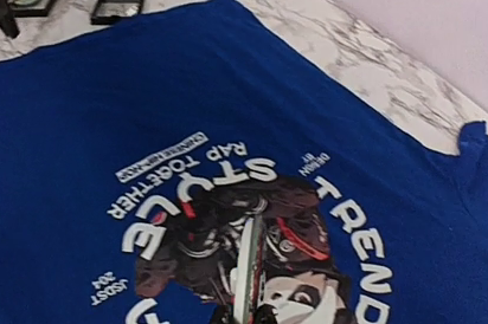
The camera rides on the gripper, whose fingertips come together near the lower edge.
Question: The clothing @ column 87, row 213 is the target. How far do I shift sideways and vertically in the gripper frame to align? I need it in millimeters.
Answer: left by 125 mm, down by 120 mm

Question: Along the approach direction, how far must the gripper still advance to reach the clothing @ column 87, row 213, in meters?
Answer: 0.189 m

